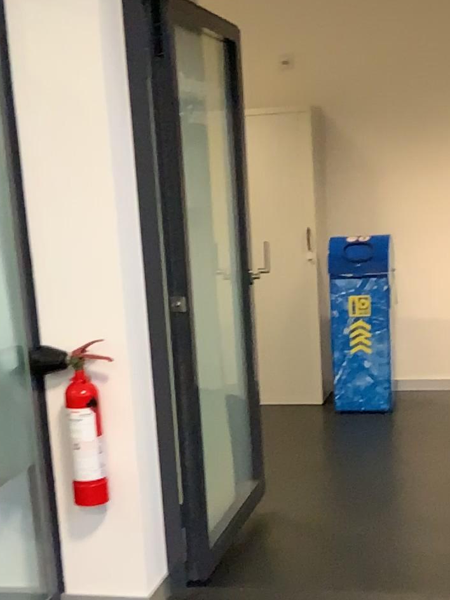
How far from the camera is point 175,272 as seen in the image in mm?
3425

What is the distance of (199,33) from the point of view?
380 centimetres

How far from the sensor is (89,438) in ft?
10.5

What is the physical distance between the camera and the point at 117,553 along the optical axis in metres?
3.30

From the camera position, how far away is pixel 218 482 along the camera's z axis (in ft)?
13.6

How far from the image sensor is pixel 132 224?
3238 millimetres

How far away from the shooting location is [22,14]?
308 centimetres

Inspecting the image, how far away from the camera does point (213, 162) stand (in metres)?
4.08

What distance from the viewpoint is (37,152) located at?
3120mm
